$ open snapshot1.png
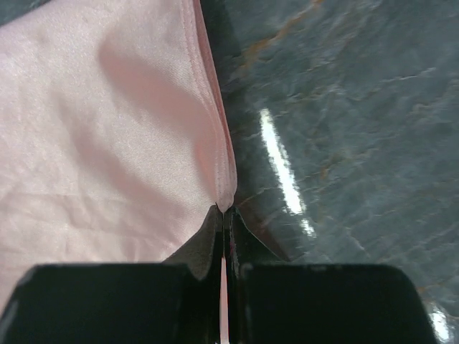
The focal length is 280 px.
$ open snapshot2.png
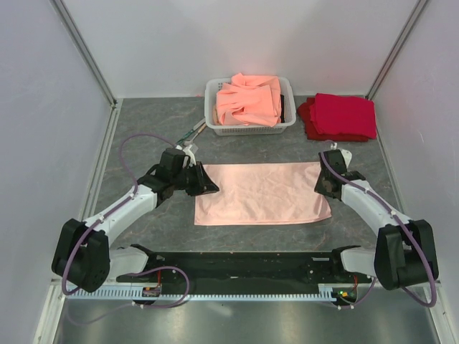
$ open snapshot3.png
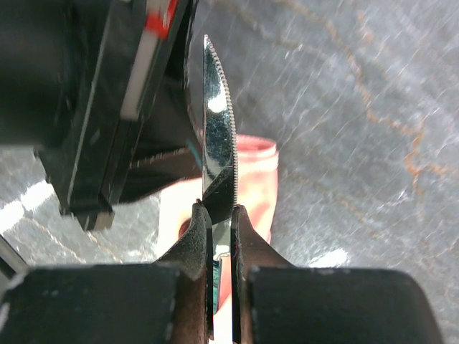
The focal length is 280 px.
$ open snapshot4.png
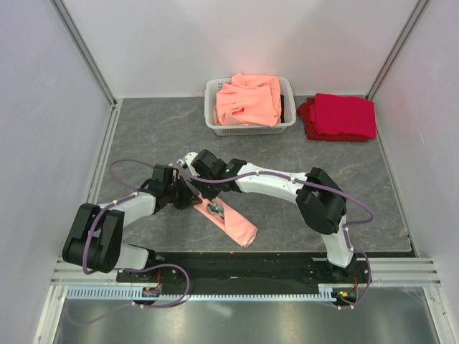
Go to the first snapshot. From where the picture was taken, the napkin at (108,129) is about 7 inches away.
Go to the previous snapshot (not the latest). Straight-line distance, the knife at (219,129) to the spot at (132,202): 2 inches.
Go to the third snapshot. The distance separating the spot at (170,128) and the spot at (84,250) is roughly 6 inches.
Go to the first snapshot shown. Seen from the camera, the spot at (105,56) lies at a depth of 6 inches.
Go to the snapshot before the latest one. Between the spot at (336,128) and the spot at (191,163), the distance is 4 inches.
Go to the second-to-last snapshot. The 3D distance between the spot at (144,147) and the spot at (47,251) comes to 6 inches.
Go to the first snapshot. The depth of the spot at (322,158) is 7 inches.
